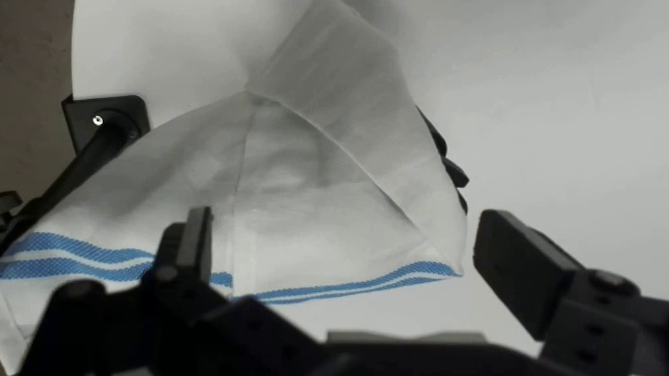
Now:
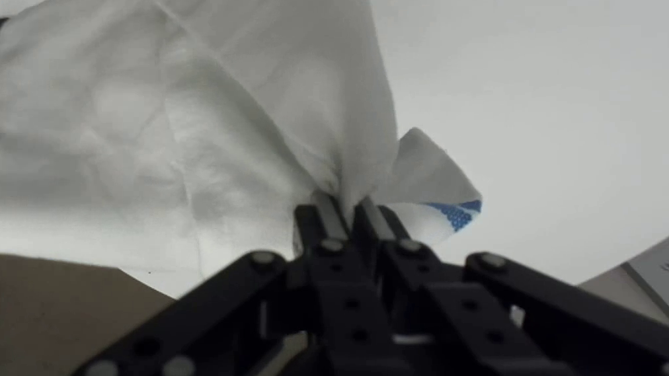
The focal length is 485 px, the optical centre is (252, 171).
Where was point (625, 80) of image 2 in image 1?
out of view
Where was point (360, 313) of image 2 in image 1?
on the gripper
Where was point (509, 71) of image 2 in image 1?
[608, 171]
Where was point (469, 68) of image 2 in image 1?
[568, 165]
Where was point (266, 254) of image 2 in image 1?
on the gripper
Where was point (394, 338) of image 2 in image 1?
on the gripper
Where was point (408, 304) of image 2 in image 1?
on the gripper
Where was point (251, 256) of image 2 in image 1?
on the gripper
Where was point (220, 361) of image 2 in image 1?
on the gripper
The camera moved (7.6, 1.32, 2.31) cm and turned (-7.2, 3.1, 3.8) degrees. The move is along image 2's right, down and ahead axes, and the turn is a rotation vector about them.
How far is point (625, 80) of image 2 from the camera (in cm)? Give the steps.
Same point in image 1: out of view, so can't triangulate
Depth by eye ≈ 48.4 cm
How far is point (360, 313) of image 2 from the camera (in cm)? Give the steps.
Same point in image 1: it moves with the camera, so can't triangulate
Depth by eye ≈ 9.5 cm
